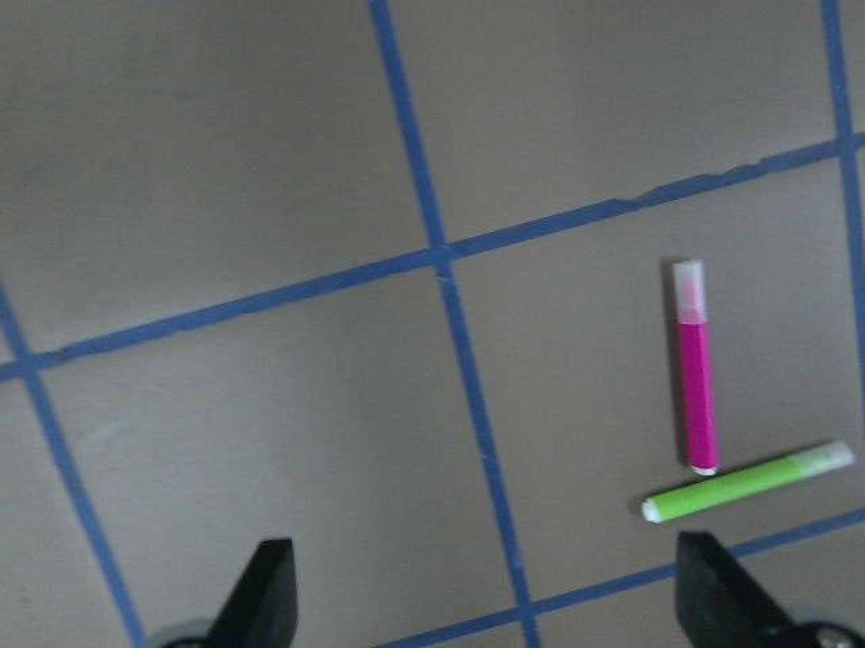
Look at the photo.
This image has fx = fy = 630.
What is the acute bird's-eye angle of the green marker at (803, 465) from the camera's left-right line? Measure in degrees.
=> 15 deg.
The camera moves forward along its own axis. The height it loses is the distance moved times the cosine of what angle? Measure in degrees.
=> 13 deg.
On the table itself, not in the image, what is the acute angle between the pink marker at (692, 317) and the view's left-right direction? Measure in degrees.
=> 81 deg.
